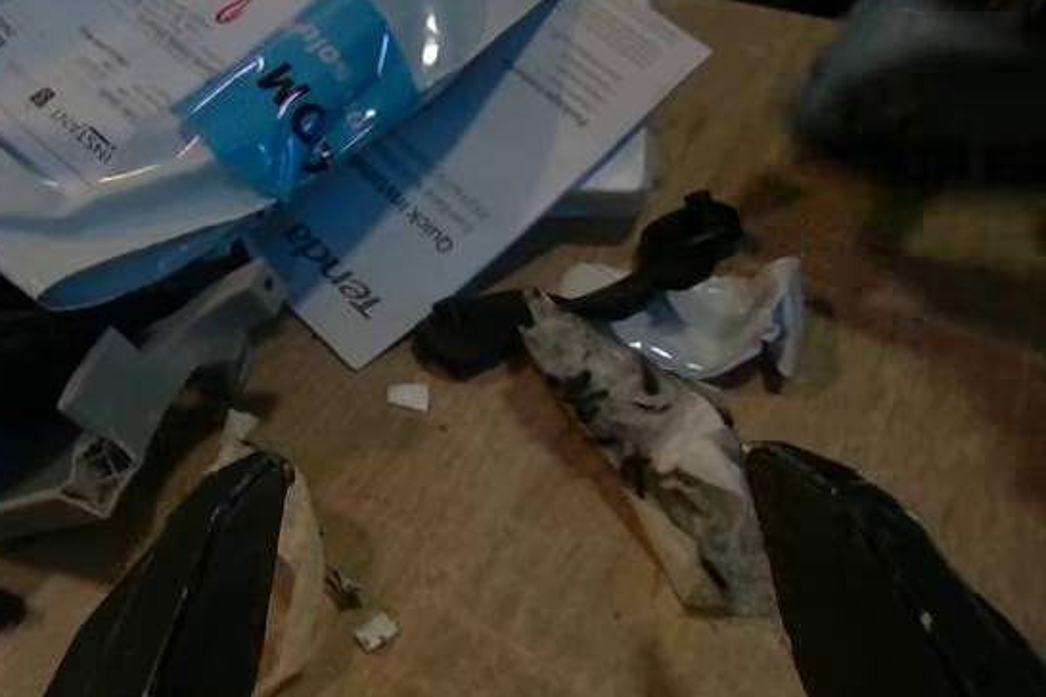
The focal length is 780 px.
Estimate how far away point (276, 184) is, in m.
0.18
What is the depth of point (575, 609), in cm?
15.6
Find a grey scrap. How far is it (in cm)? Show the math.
Position in the image: (656, 426)
Endpoints: (623, 475), (718, 400)
Span in the image = √((718 - 623)² + (475 - 400)²) = 121 px
Physical span ≈ 2.5 cm
Depth = focal length · physical span / span in the image = 780 · 2.5 / 121 = 16.1 cm
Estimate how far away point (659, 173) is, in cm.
25.7
